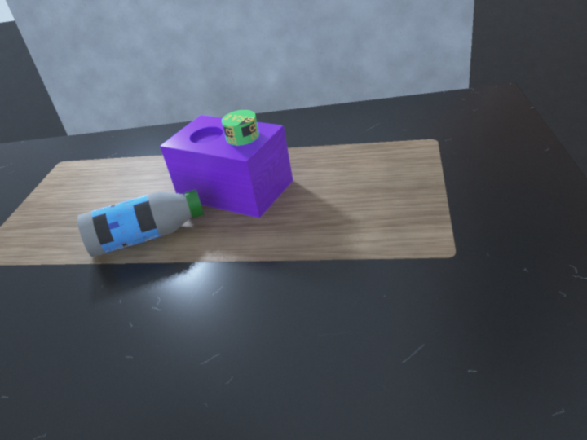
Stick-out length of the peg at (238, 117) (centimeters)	2.3
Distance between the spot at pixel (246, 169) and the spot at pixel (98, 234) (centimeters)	16.6
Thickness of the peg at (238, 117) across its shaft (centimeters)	3.7
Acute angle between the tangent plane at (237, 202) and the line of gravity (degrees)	0
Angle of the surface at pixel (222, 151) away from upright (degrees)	89
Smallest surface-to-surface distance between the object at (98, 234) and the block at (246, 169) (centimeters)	1.1
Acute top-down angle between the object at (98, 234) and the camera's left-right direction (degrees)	18
